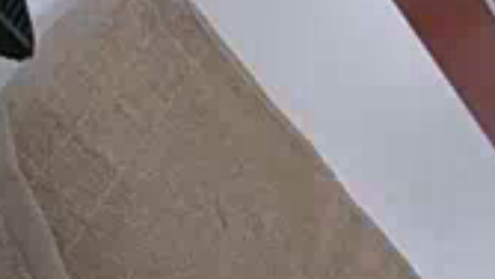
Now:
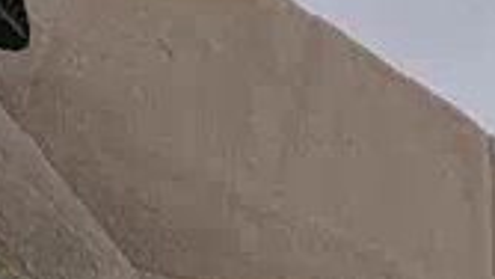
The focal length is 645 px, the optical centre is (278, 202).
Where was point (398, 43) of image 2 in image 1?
[428, 251]
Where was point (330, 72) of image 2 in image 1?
[362, 269]
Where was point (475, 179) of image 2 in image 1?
out of view
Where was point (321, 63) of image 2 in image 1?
[356, 259]
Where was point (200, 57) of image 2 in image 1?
[249, 230]
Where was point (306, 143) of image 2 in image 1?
out of view
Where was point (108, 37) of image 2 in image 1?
[172, 192]
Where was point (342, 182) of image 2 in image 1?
out of view
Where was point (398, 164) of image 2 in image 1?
out of view
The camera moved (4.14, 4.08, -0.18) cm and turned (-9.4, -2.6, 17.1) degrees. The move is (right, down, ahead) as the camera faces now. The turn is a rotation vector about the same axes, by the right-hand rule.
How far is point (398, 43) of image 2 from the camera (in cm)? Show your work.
In image 1: (428, 251)
Lens distortion: small
Without the rotation = (428, 251) rotated by (9.4, 2.6, -17.1) degrees = (452, 95)
Shift in x = 452 - 398 = 54 px
Pixels from centre = 452 - 278 = 174 px
Depth = (focal length * move right - pixels from centre * move ahead) / shift = (645 * 4.14 - 174 * (-0.18)) / 54 = (2670.3 - (-31.32)) / 54 = 2701.62 / 54 = 50.0 cm
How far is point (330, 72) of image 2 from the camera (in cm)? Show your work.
In image 1: (362, 269)
Lens distortion: small
Without the rotation = (362, 269) rotated by (9.4, 2.6, -17.1) degrees = (392, 132)
Shift in x = 392 - 330 = 62 px
Pixels from centre = 392 - 278 = 114 px
Depth = (focal length * move right - pixels from centre * move ahead) / shift = (645 * 4.14 - 114 * (-0.18)) / 62 = (2670.3 - (-20.52)) / 62 = 2690.82 / 62 = 43.4 cm
